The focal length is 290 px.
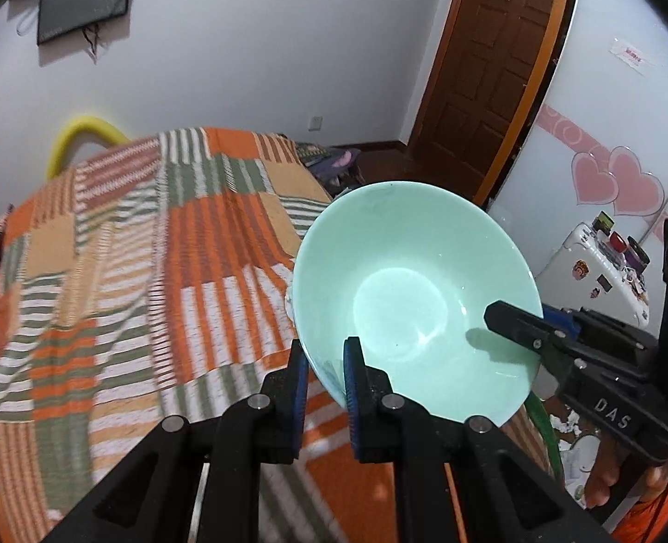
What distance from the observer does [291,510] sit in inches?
6.09

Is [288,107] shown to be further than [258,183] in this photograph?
Yes

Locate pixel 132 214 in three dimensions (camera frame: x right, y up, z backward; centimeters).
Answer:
(-32.1, 9.2, -36.7)

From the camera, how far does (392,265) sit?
0.597ft

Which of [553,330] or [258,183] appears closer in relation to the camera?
[553,330]

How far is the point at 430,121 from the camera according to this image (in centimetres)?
180.1

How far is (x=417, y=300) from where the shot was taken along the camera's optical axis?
17.7 centimetres

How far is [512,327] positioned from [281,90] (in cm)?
153.4

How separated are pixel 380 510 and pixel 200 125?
1.478 metres

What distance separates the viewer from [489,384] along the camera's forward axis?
139 millimetres

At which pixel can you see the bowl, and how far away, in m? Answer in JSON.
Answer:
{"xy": [414, 294], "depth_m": 0.179}

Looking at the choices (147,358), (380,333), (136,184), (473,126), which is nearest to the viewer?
(380,333)

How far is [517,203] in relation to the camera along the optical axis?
40.14 inches

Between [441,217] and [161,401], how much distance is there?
25.8 cm

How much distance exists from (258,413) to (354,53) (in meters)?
1.803

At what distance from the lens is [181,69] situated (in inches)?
33.78

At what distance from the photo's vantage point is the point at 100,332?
0.226m

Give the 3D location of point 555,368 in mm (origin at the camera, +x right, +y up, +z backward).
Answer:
(112, -48, -105)

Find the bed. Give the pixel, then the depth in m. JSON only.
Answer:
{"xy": [142, 271], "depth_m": 0.291}
